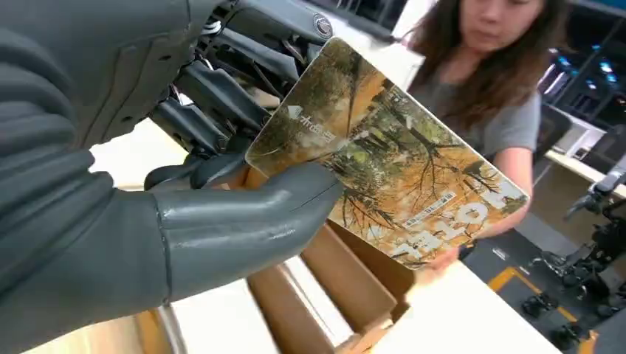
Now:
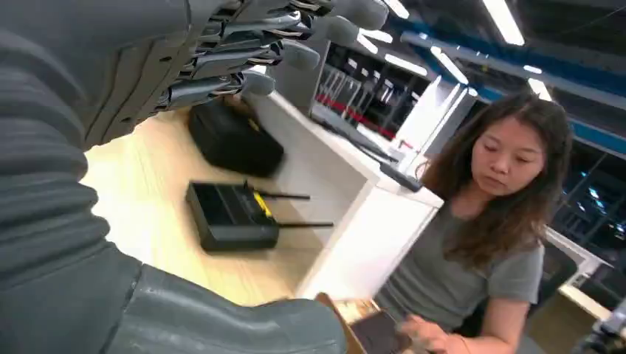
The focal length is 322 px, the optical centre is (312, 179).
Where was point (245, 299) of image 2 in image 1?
hidden
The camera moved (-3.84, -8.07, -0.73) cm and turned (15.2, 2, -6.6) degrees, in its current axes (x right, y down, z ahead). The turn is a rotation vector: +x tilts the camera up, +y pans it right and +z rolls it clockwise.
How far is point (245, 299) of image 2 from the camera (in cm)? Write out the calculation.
Same point in image 1: hidden, so can't triangulate
Depth by eye ≈ 44.5 cm
